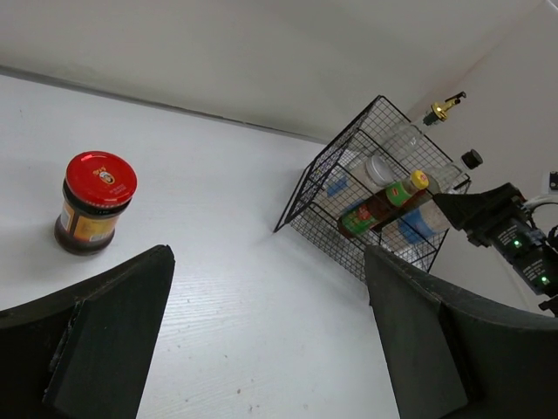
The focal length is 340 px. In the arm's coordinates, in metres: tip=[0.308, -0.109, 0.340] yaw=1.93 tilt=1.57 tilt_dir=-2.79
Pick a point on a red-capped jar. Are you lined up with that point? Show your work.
Red-capped jar: at (99, 187)
Where the gripper would land if lowered straight down: (112, 390)
Offset right in the image ≈ -0.082 m
Offset up in the image ≈ 0.151 m
Image right, in the arm's axes = (cos(yaw), sin(yaw)) = (cos(1.93), sin(1.93)) = (-0.352, 0.936)
Image up, in the arm's axes = (-sin(yaw), cos(yaw)) = (-0.936, -0.352)
Move = offset right * image right + offset up * image up = -0.082 * (-0.352, 0.936) + 0.151 * (-0.936, -0.352) = (-0.112, -0.130) m
New position = tip + move = (0.308, -0.109) + (-0.112, -0.130) = (0.196, -0.239) m
Length of the move = sqrt((-0.112)^2 + (-0.130)^2) = 0.172 m
Lined up (within 0.02 m)? 0.172 >= 0.02, so no
